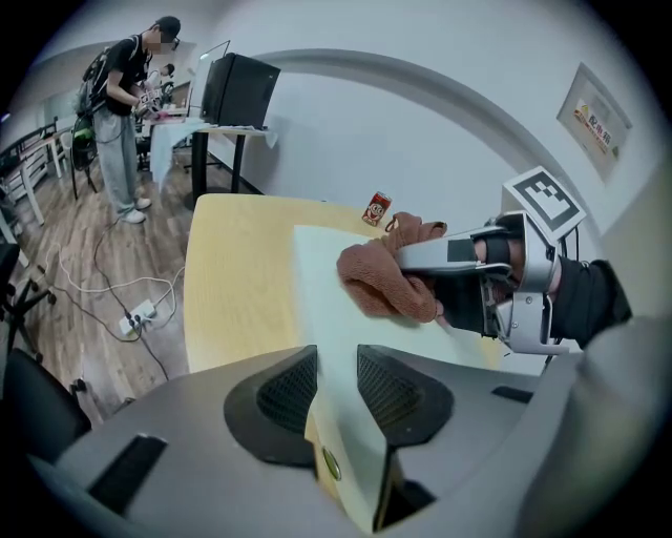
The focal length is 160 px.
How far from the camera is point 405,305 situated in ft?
0.444

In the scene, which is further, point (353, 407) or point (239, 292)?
point (239, 292)

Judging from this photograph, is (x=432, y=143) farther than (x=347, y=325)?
Yes

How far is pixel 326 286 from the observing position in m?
0.147

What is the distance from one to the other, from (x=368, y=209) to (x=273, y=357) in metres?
0.424

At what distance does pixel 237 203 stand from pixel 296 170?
4.013 ft

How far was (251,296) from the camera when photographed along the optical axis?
0.557 ft

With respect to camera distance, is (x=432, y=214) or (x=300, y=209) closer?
(x=300, y=209)

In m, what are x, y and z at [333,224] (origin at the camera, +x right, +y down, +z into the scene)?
(-0.007, -0.102, 0.358)

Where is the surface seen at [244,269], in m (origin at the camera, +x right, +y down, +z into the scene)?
(-0.120, 0.001, 0.189)

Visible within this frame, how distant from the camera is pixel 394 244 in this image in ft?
0.532

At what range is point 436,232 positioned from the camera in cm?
14.7

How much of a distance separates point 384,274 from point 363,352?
66 mm

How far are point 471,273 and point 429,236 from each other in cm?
5.4

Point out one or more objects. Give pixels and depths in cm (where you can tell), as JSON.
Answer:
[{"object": "can", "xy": [377, 209], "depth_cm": 40.6}, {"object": "board", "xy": [320, 285], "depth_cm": 14.6}, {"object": "person", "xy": [124, 106]}, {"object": "cloth", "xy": [383, 276], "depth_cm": 13.4}]

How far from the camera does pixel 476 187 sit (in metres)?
0.665

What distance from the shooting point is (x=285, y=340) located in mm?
152

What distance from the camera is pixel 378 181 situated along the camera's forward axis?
3.131 feet
